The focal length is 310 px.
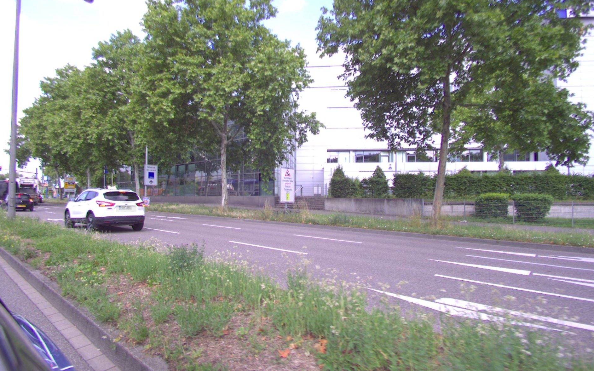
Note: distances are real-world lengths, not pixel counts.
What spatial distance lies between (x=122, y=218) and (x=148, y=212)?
0.74 metres

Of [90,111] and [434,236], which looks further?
[90,111]

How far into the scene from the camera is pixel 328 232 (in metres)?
13.5

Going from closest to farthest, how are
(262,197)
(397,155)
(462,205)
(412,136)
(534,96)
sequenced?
(534,96) → (412,136) → (462,205) → (262,197) → (397,155)

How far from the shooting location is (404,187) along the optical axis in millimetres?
23668

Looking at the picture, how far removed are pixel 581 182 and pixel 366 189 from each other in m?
14.4

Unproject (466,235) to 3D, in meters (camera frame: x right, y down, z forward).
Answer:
(5.89, 1.68, 11.09)

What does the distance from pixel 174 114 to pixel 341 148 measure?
1584 inches

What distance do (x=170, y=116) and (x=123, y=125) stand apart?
39.4 feet

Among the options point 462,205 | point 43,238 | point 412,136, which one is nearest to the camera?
point 43,238

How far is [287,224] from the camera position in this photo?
16.1 metres

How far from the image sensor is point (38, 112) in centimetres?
3874

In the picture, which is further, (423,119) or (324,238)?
(423,119)

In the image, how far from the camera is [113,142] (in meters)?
28.8

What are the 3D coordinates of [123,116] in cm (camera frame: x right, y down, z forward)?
(-1582, -616, 2838)

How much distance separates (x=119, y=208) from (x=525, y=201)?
827 inches

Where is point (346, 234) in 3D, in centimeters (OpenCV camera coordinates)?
(205, 197, 1313)

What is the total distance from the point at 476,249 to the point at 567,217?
1246 centimetres

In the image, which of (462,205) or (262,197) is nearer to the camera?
(462,205)

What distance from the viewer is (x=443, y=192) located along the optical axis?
2273cm

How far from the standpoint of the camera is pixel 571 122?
12135 mm

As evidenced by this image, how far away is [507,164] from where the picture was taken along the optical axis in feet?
152

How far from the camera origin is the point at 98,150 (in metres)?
31.8
